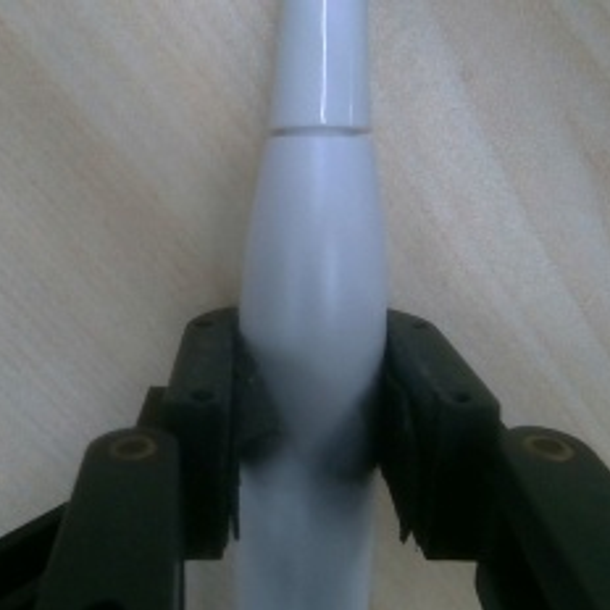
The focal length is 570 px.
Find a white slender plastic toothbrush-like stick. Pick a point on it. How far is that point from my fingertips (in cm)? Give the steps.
Where the fingertips would meet: at (296, 348), depth ≈ 11.2 cm
White slender plastic toothbrush-like stick: at (316, 274), depth ≈ 7.9 cm
Forward = object depth - fingertip depth = 7.9 - 11.2 = -3.3 cm
Right of the fingertips ≈ 0.0 cm
Down from the fingertips ≈ -1.2 cm
Distance = √(forward² + right² + down²) = √((-3.3)² + 0.0² + (-1.2)²) = 3.5 cm
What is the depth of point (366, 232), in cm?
8.0
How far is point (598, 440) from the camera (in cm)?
12.2
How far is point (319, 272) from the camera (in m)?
0.079
